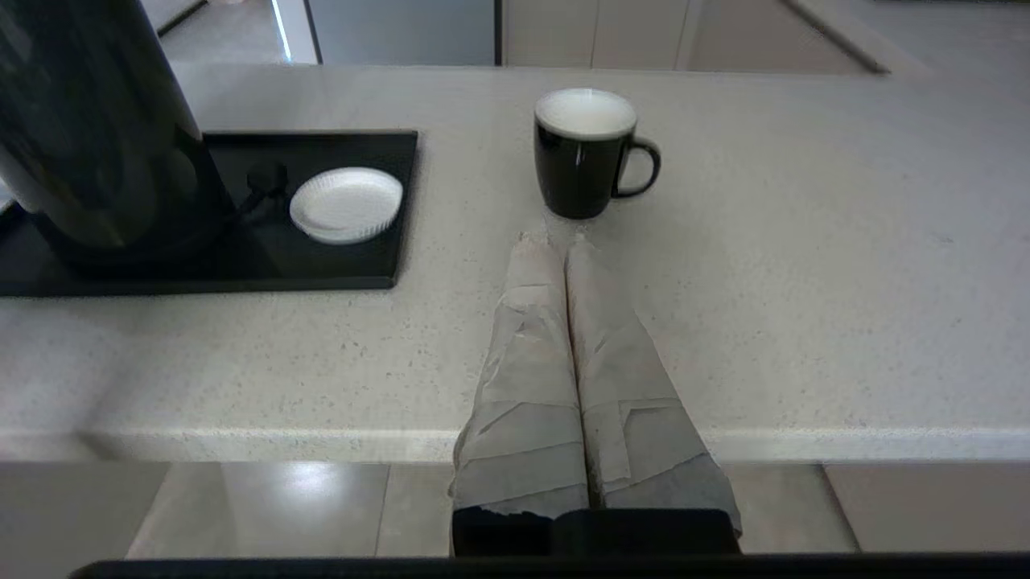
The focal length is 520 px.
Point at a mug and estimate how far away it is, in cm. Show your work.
Position in the image: (586, 153)
Edges: (585, 88), (605, 208)
Apparent span = sqrt((605 - 585)^2 + (208 - 88)^2) = 122 px
Actual span ≈ 10.9 cm
Depth = focal length * actual span / apparent span = 520 * 10.9 / 122 = 46.5 cm
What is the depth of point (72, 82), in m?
0.334
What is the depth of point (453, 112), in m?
0.617
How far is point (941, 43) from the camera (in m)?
0.866
